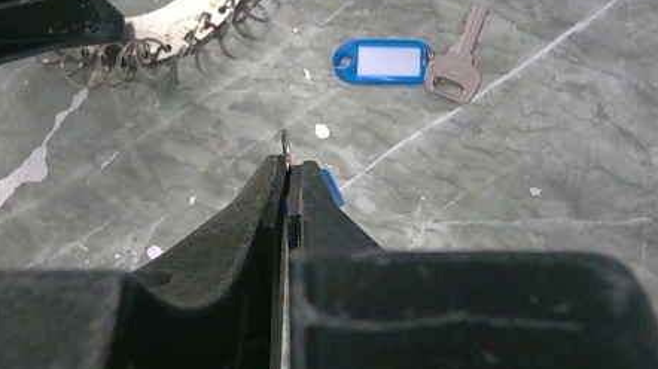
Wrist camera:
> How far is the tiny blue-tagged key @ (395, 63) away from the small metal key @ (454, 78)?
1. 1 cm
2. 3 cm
2.
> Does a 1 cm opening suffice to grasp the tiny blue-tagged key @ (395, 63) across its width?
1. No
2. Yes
1.
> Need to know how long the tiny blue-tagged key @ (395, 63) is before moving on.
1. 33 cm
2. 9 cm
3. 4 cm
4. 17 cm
3.
